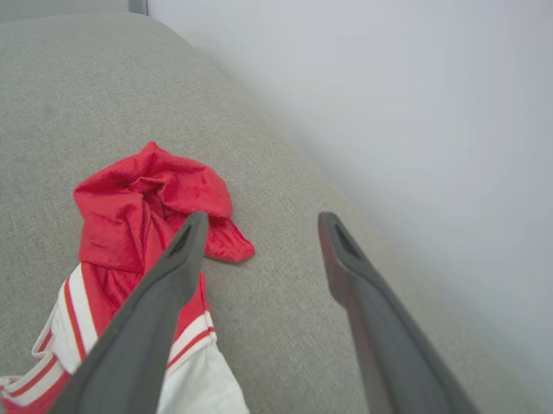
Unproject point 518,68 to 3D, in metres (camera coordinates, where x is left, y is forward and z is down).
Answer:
(-0.285, 0.331, -0.164)

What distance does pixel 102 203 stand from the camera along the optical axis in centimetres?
20.8

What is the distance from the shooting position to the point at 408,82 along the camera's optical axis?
42.7 centimetres

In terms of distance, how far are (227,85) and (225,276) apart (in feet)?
1.169

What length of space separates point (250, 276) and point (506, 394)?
30.4 centimetres

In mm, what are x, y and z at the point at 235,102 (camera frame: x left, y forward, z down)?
(69, 463, -175)

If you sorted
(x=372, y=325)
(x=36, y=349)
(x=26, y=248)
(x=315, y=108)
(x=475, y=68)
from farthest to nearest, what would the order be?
(x=315, y=108) → (x=475, y=68) → (x=26, y=248) → (x=36, y=349) → (x=372, y=325)

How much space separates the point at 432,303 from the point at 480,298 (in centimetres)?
21.8

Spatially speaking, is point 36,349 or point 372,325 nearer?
point 372,325

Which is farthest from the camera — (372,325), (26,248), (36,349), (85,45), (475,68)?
(85,45)

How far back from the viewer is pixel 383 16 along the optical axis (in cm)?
41.2

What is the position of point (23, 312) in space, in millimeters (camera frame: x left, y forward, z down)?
(205, 210, 86)

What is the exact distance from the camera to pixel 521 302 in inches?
17.31

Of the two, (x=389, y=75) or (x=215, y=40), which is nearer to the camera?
(x=389, y=75)

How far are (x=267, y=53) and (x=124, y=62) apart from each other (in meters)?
0.302

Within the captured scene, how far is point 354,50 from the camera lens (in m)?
0.464

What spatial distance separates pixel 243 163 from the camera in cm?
36.9

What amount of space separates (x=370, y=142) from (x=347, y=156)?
0.059 metres

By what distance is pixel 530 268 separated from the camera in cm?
41.2

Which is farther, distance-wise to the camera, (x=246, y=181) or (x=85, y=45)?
(x=85, y=45)

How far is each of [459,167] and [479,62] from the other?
141 mm

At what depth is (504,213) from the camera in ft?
1.337

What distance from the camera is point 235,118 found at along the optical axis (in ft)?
1.410
